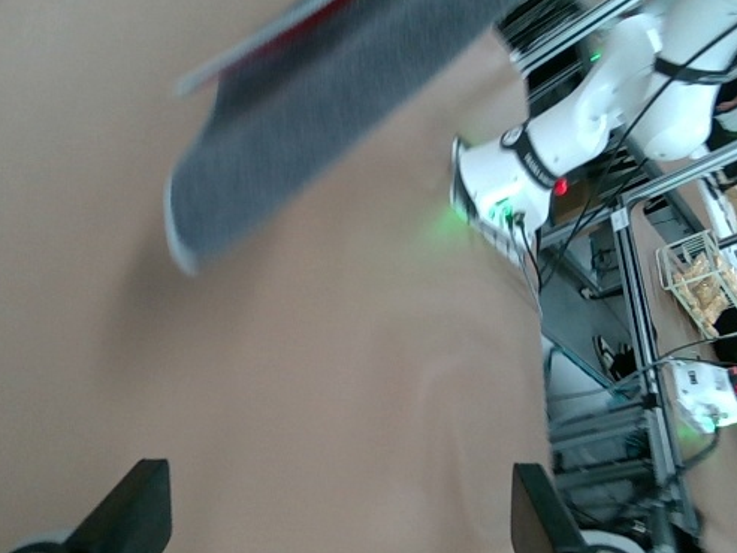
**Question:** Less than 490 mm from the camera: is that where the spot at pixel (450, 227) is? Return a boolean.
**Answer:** false

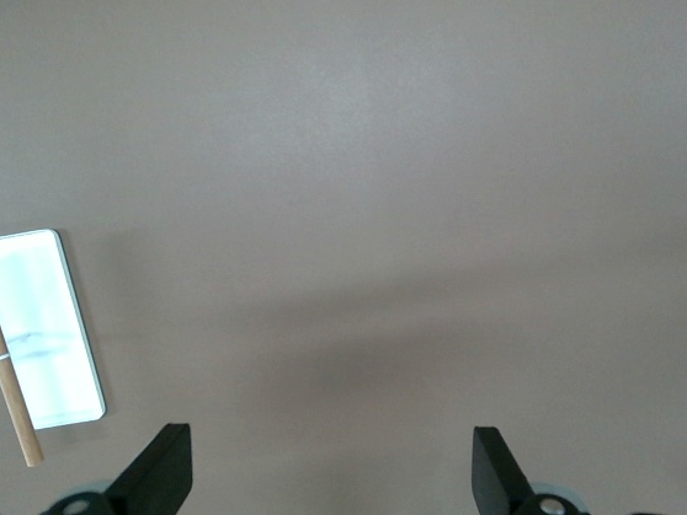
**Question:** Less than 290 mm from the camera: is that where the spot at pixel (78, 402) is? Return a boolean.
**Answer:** false

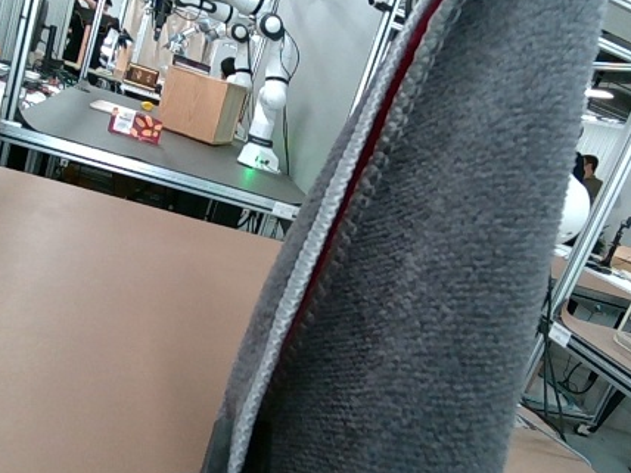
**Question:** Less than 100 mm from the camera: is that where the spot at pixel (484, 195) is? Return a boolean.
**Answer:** false

